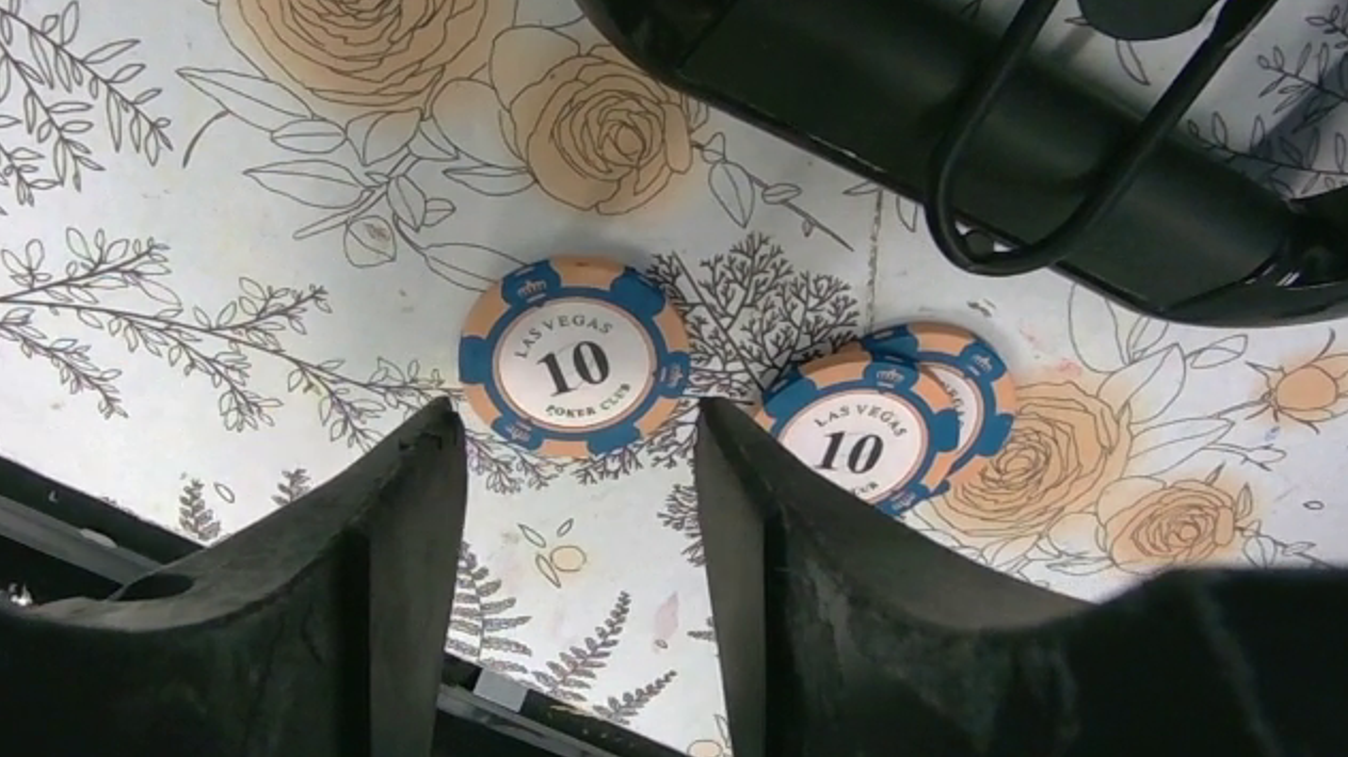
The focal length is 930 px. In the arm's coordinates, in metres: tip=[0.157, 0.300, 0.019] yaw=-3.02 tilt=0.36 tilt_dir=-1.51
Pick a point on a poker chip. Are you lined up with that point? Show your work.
Poker chip: at (572, 355)
Where the gripper would land: (578, 367)
Gap right in the picture ≈ -0.001 m
Gap up in the picture ≈ 0.003 m
Picture right, in the arm's axes = (cos(yaw), sin(yaw)) = (cos(-3.02), sin(-3.02)) = (-0.993, -0.121)
Picture up, in the arm's axes = (-sin(yaw), cos(yaw)) = (0.121, -0.993)
Move = gap right × picture right + gap up × picture up = -0.001 × (-0.993, -0.121) + 0.003 × (0.121, -0.993) = (0.001, -0.003) m
Goal = tip + move = (0.157, 0.300) + (0.001, -0.003) = (0.158, 0.297) m
Length of the move = √(0.001² + (-0.003)²) = 0.003 m
Lined up (within 0.02 m)? 0.003 < 0.02, so yes
